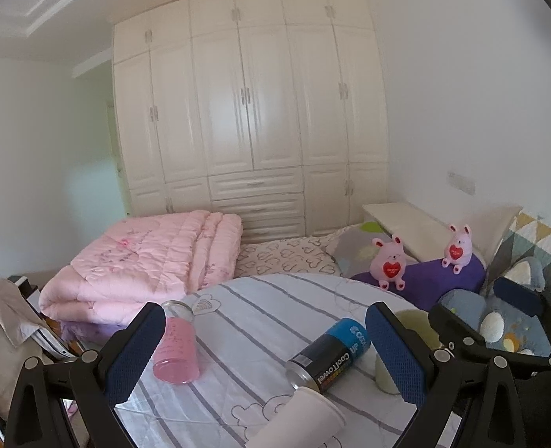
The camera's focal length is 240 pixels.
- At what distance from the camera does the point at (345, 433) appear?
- 196 millimeters
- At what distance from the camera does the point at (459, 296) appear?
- 599 millimeters
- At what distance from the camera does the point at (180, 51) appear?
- 1563 millimeters
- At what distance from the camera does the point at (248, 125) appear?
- 1846 millimeters
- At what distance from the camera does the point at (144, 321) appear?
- 83 millimeters
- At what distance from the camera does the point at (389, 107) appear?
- 1741 millimeters
